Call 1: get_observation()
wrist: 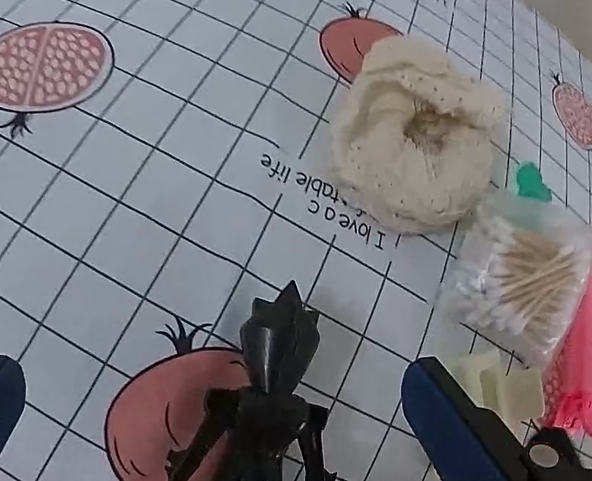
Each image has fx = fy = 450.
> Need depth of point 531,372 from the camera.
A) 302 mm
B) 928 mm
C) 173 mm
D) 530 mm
C)
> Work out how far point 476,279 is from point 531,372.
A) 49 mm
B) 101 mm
A)
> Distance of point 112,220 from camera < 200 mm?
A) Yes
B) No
A)
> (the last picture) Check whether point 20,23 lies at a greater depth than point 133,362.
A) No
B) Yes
B)
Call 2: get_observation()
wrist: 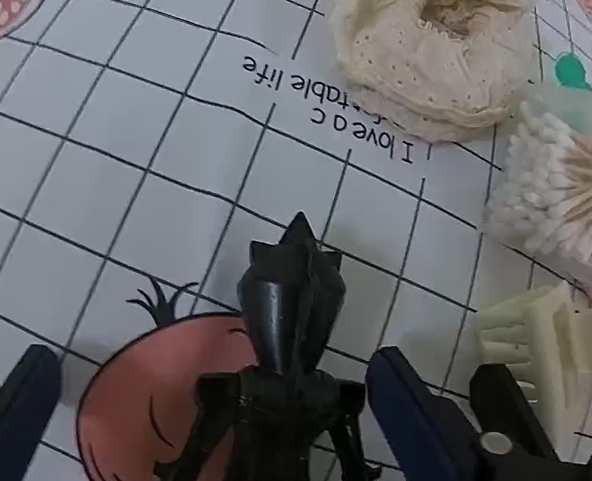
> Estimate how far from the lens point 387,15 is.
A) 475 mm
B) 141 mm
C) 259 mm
B)
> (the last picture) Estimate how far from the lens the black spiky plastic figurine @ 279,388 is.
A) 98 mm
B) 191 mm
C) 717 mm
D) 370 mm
A)
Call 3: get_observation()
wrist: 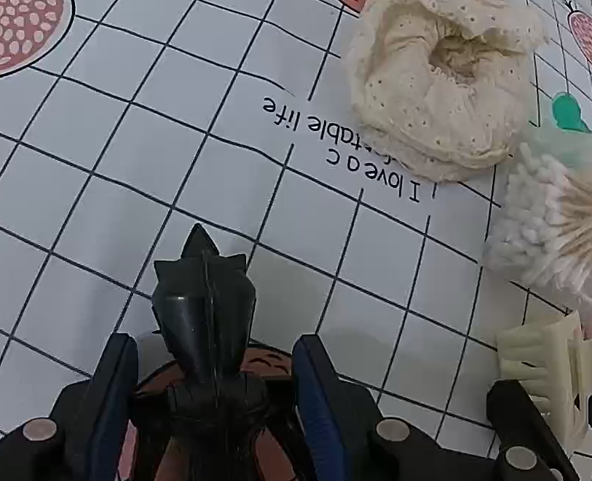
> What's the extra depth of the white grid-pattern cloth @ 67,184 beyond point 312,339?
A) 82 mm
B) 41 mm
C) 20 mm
C)
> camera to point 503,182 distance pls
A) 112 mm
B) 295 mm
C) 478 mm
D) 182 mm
D)
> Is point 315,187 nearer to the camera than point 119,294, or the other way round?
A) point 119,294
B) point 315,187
A)
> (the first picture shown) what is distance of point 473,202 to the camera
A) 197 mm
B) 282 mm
A)
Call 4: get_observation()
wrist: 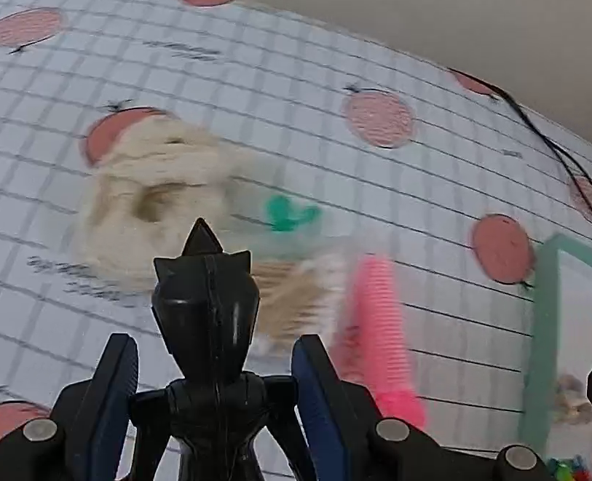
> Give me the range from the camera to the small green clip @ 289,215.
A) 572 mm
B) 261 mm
B)
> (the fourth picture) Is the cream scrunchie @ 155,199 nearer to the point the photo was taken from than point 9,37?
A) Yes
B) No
A)
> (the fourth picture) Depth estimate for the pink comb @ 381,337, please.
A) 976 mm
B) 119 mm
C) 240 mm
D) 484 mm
C)
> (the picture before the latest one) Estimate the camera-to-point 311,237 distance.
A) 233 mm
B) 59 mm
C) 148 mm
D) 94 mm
C)
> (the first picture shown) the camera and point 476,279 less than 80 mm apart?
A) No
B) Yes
A)
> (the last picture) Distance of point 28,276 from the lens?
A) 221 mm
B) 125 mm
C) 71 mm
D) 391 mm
A)
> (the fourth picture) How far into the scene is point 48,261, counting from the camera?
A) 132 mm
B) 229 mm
B)
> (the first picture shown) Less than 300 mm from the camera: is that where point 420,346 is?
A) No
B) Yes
B)
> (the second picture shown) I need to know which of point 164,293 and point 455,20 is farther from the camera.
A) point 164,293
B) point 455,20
B)
